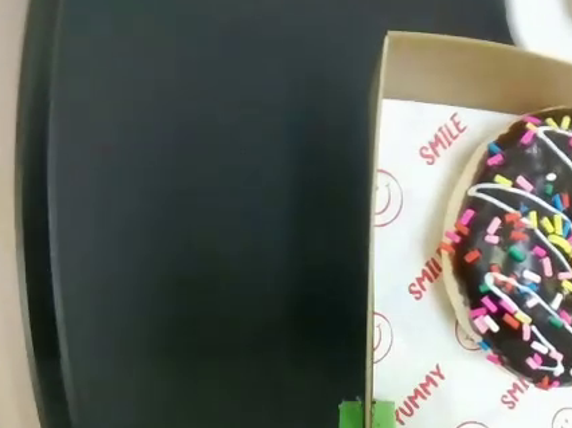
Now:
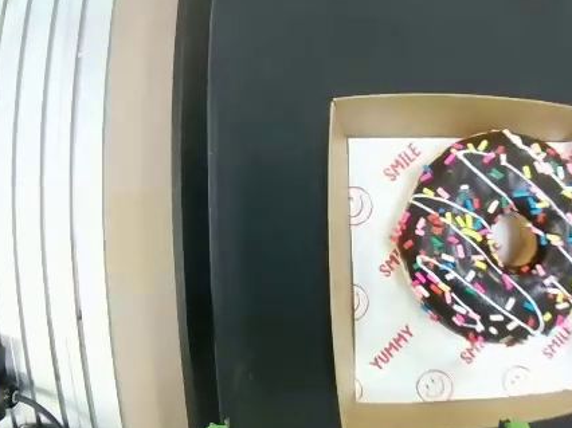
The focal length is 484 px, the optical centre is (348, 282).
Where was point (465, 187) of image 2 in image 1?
moved
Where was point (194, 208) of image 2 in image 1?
[35, 173]
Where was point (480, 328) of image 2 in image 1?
moved
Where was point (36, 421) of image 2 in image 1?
out of view
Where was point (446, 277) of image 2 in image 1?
moved
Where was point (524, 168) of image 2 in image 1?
moved
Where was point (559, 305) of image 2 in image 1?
moved
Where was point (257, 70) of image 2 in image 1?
[99, 41]
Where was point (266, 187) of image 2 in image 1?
[103, 150]
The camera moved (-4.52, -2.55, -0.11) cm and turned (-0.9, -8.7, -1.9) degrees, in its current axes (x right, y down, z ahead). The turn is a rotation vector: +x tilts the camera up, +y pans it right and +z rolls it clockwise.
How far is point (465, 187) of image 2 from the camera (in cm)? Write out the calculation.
In image 1: it moved, so can't triangulate
Estimated depth: about 19.1 cm
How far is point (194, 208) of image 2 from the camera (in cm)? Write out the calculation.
In image 1: (35, 173)
Lens distortion: too large to triangulate
Estimated depth: about 21.3 cm
